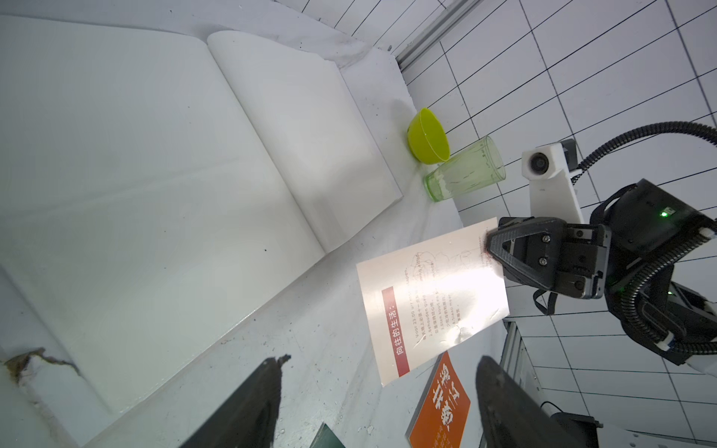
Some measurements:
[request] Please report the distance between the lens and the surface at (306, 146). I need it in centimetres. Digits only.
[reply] 29.2
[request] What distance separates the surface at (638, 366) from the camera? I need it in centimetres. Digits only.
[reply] 53.9
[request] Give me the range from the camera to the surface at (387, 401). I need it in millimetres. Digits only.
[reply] 293
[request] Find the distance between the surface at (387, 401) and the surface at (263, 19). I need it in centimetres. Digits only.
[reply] 47.4
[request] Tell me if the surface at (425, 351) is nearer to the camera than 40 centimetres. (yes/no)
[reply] yes
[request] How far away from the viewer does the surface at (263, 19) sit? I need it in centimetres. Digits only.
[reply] 32.9
